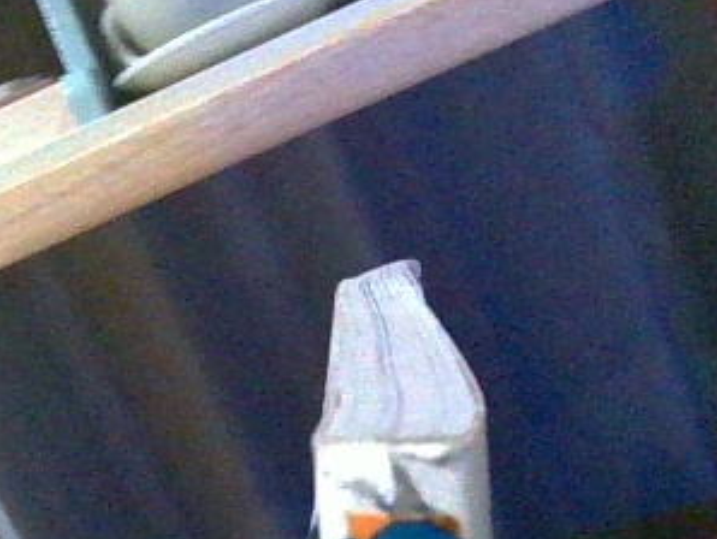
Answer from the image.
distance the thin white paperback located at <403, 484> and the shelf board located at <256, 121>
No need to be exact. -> 178 millimetres
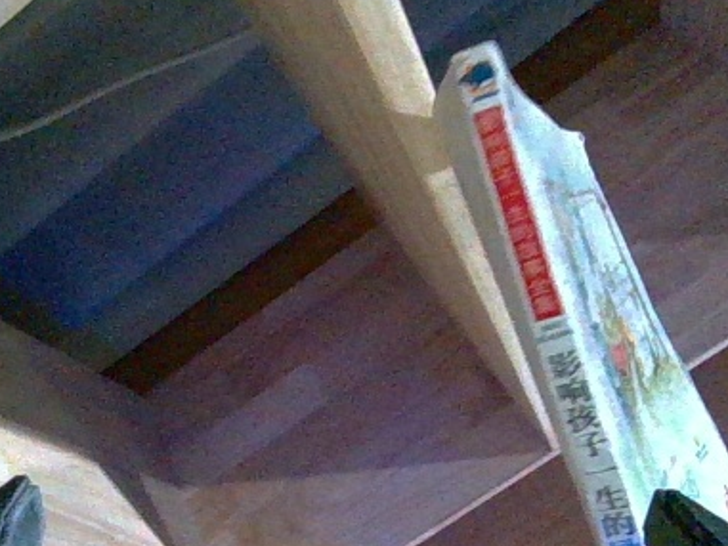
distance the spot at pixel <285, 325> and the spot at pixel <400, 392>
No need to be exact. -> 152 millimetres
